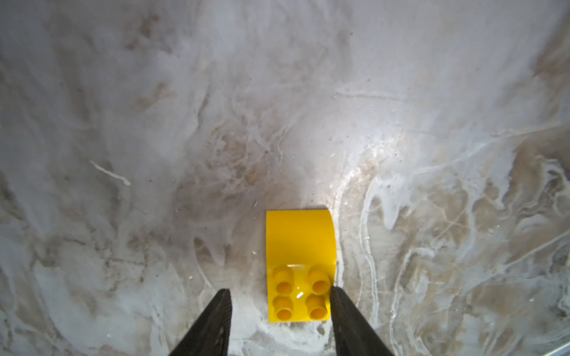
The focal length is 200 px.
Depth of the marble counter at (x=138, y=138) from the viewer in cm? No need to be exact. Use a full sentence.
The marble counter at (x=138, y=138) has a depth from the camera of 9cm.
Which has the lower depth value, pixel (x=385, y=273) or pixel (x=356, y=158)? Use a full sentence.
In this photo, of pixel (x=385, y=273) and pixel (x=356, y=158), the one closer to the camera is pixel (x=356, y=158).
Guess how far the yellow lego brick at (x=300, y=244) is from the lens. Report lengths in cm. No need to be exact. Use a full sentence.
The estimated depth of the yellow lego brick at (x=300, y=244) from the camera is 9cm.
